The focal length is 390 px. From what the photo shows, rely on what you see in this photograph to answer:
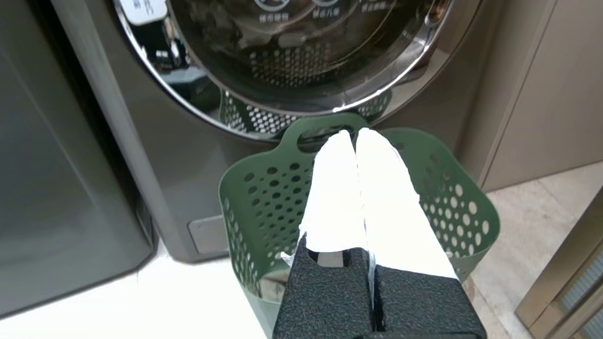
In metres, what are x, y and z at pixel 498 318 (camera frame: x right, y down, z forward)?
(0.385, 0.292, 0.755)

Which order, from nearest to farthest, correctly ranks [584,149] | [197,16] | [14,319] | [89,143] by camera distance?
1. [197,16]
2. [89,143]
3. [14,319]
4. [584,149]

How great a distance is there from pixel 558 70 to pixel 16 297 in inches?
44.14

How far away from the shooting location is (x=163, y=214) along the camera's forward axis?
0.741 metres

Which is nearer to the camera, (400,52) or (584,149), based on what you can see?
(400,52)

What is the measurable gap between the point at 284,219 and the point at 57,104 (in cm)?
41.0

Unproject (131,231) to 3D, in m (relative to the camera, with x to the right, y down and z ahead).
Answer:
(-0.328, 0.119, 0.785)

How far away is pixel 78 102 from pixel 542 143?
0.942 m

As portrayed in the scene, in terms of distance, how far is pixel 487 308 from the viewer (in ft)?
2.525

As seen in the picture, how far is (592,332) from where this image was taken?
626 millimetres

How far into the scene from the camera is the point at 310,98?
0.635m

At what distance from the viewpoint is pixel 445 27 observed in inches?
24.04

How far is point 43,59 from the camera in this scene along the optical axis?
0.531 m

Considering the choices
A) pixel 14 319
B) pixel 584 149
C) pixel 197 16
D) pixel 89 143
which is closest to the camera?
pixel 197 16

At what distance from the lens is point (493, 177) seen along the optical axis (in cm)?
92.7

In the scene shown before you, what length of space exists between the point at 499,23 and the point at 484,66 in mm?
90

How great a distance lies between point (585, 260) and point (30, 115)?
833 mm

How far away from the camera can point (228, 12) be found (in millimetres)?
513

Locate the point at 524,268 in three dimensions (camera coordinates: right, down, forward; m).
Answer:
(0.483, 0.214, 0.829)

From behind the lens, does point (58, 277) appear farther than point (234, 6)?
Yes

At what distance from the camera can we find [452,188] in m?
0.648

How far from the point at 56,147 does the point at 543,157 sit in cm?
101.4
